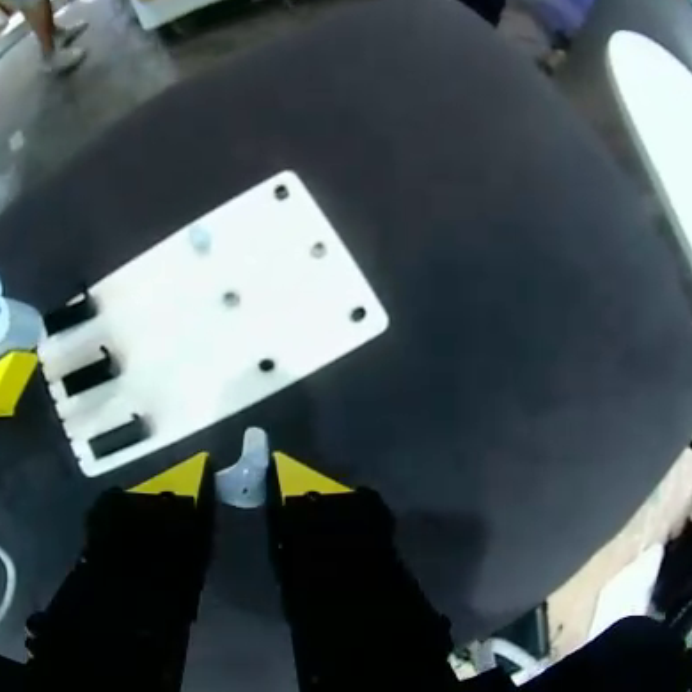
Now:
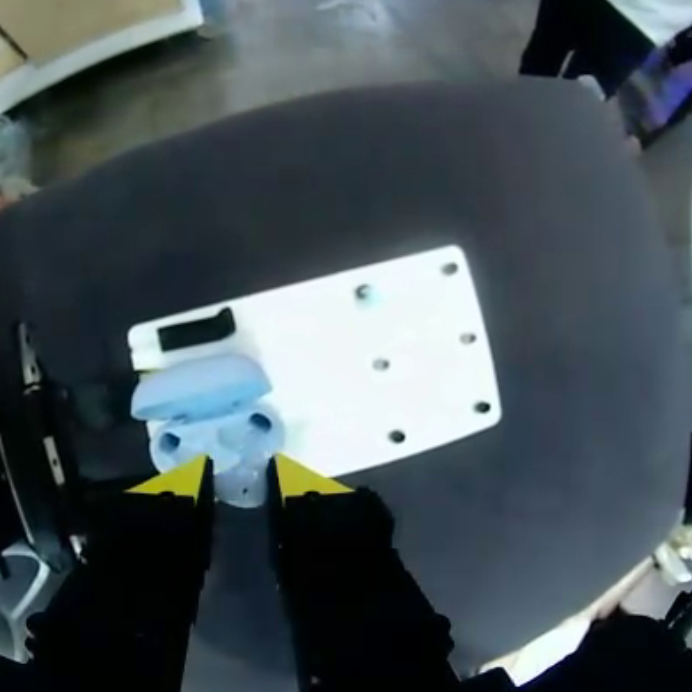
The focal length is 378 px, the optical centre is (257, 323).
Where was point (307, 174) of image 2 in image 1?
[147, 162]
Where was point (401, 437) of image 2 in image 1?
[270, 365]
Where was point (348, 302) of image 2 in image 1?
[189, 253]
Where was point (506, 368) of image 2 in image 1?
[377, 269]
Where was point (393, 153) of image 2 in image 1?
[217, 118]
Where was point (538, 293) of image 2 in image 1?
[397, 186]
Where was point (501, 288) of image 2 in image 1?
[348, 194]
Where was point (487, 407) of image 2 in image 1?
[362, 312]
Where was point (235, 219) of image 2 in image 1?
[95, 218]
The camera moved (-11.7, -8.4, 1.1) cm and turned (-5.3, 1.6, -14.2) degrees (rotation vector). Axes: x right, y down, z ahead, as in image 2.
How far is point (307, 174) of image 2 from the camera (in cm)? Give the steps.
In image 1: (147, 162)
Lens distortion: too large to triangulate
Estimated depth: about 31.1 cm
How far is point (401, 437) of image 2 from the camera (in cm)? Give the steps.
In image 1: (270, 365)
Lens distortion: too large to triangulate
Estimated depth: about 27.6 cm
